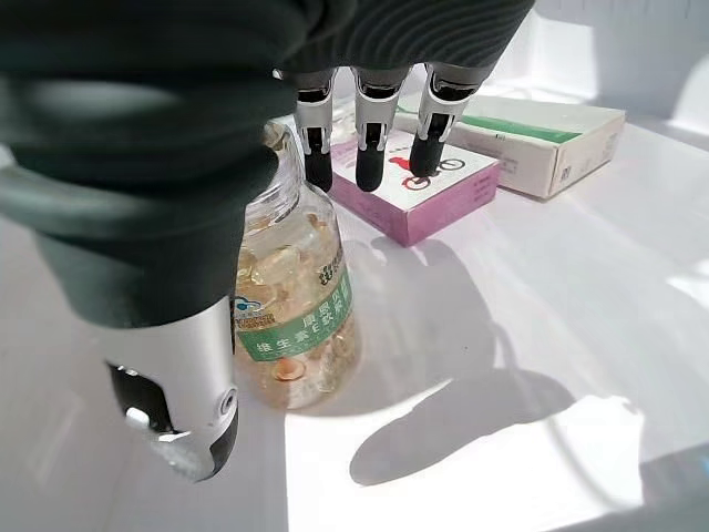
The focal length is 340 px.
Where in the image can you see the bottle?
(294, 323)

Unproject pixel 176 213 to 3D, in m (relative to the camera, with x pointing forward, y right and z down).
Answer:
(0.048, -0.024, -0.008)

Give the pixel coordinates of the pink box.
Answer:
(425,188)

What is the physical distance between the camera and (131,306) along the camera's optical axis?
0.055m

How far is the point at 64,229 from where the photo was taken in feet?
0.153

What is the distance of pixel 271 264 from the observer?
0.345 feet

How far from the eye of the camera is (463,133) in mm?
238

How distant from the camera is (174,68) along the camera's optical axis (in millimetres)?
41

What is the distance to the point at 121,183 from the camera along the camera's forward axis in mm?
46

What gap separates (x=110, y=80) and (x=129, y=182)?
0.040ft

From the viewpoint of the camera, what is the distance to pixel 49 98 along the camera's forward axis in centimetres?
3.8

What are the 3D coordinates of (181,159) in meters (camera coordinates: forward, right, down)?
(0.046, -0.022, -0.015)

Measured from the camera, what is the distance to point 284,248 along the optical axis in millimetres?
106
